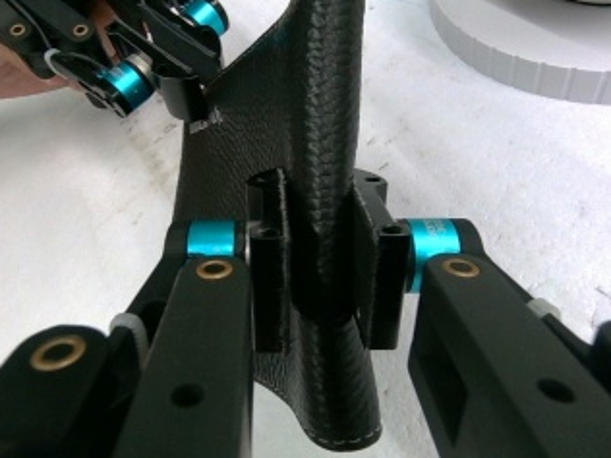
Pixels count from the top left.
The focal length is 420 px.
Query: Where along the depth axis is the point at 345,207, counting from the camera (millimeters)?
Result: Roughly 99 millimeters
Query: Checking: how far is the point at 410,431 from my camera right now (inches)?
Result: Roughly 5.0 inches
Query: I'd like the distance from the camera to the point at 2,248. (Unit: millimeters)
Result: Roughly 232 millimeters
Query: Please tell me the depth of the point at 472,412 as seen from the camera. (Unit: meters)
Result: Roughly 0.059 meters
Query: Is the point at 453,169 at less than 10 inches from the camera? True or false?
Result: True
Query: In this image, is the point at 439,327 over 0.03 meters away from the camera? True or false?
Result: True
